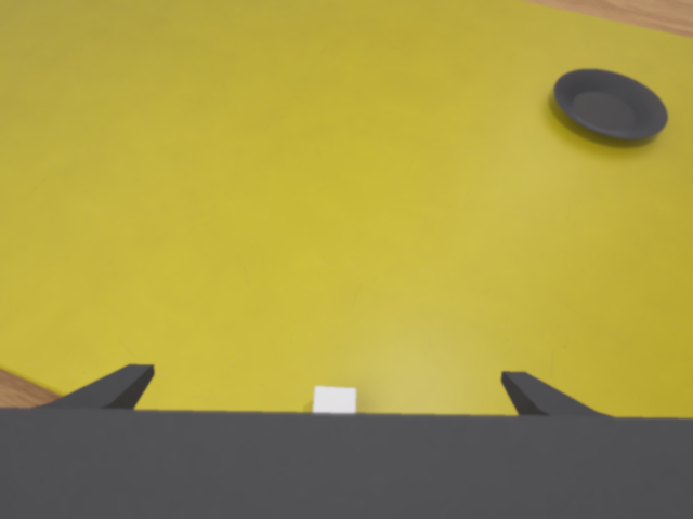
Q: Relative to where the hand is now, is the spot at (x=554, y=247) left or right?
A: Right.
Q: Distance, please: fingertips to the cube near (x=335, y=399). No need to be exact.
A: ~0.21 m.
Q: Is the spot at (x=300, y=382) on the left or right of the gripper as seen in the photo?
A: Left.
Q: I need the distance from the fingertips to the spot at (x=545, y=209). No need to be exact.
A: ~0.43 m.
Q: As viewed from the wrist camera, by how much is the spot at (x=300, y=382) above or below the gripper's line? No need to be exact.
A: Down 0.13 m.
